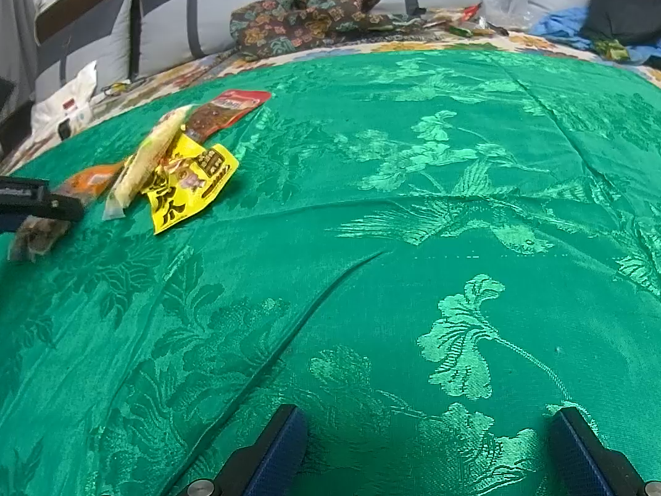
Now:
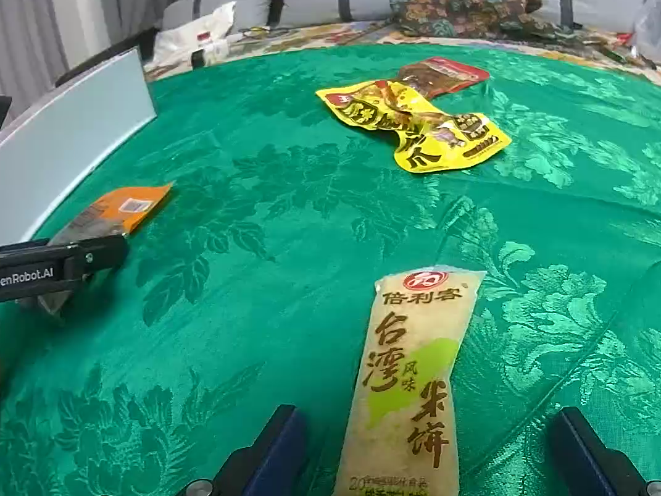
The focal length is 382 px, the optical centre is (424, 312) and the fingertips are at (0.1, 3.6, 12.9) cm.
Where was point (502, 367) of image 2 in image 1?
[171, 418]
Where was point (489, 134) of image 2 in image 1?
[224, 164]
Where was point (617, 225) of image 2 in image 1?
[334, 228]
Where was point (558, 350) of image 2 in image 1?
[221, 391]
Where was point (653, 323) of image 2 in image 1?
[338, 336]
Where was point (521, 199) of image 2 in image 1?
[238, 231]
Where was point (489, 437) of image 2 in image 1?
[157, 484]
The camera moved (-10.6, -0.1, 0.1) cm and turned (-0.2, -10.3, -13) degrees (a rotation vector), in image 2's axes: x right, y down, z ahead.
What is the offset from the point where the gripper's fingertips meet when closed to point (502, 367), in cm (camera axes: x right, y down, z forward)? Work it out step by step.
Same point in image 1: (171, 418)
Lens distortion: too large to triangulate
Estimated depth ≈ 13.2 cm
Right of the camera = (x - centre x) · depth / focal length = (502 - 424) · 13.2 / 382 = 2.7 cm
Down from the camera = (y - centre y) · depth / focal length = (367 - 312) · 13.2 / 382 = 1.9 cm
Offset = (right, down, depth) - fingertips = (2.7, 1.9, 13.2) - (0.1, 3.6, 12.9) = (2.6, -1.7, 0.3) cm
Would closing now pinch that exact spot? maybe
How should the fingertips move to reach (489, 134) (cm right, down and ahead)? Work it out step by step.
Same point in image 1: (224, 164)
Lens distortion: too large to triangulate
Estimated depth ≈ 21.8 cm
Right of the camera ≈ 4.1 cm
Down from the camera ≈ -11.1 cm
Offset = (right, down, depth) - fingertips = (4.1, -11.1, 21.8) - (0.1, 3.6, 12.9) = (4.0, -14.7, 8.9) cm
Would closing now pinch that exact spot? no
